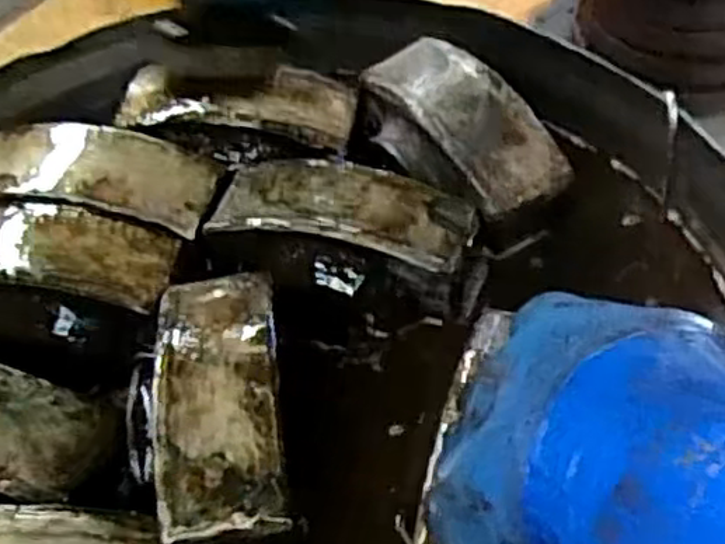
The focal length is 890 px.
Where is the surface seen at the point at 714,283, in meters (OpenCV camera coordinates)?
(0.219, 0.007, 0.542)

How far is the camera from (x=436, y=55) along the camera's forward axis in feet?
1.969

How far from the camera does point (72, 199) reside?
0.545m

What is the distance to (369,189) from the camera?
0.530 metres

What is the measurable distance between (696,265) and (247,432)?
12.05 inches

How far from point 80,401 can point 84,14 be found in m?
1.152

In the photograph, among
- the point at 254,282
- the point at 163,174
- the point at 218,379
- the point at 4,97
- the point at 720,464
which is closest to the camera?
the point at 720,464

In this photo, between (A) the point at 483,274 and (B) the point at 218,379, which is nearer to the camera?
(B) the point at 218,379

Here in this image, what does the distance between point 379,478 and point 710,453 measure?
1.041 ft

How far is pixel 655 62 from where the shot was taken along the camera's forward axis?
3.514 feet

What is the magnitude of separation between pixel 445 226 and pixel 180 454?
0.655 ft

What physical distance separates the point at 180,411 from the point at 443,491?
186 mm

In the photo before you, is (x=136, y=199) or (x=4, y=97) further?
(x=4, y=97)

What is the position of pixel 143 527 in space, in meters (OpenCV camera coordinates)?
(-0.103, 0.121, 0.421)

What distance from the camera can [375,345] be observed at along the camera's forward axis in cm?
52.7

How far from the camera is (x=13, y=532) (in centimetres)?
40.4

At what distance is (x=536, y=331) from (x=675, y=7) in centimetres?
88.7

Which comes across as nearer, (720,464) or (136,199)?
(720,464)

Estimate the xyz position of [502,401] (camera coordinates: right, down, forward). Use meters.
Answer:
(0.043, 0.040, 0.272)

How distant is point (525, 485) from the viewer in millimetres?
236

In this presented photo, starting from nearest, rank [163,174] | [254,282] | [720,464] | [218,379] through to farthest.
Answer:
[720,464], [218,379], [254,282], [163,174]

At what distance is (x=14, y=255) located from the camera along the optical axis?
515mm

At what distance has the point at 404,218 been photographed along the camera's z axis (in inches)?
20.47
